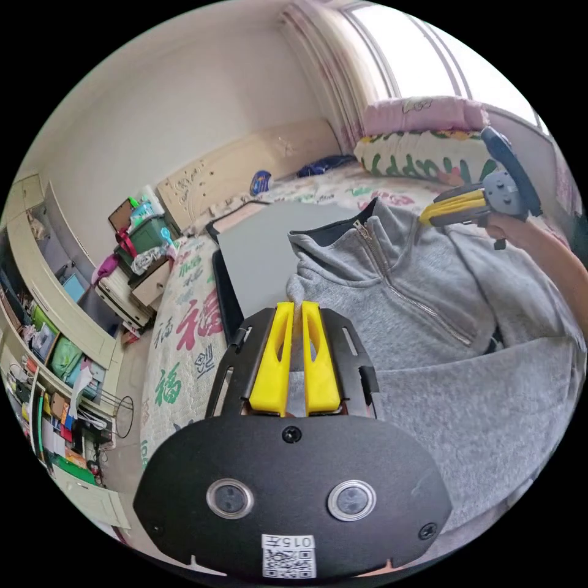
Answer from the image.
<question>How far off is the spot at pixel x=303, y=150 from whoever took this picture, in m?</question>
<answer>The depth is 1.889 meters.</answer>
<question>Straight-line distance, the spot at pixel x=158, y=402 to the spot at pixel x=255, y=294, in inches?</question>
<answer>~17.0 inches</answer>
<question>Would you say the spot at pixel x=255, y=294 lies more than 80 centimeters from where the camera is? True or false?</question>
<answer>False</answer>
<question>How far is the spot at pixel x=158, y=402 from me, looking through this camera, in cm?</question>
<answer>34.2 centimeters or so.</answer>
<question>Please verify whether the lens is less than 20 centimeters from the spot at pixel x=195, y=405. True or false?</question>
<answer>False</answer>
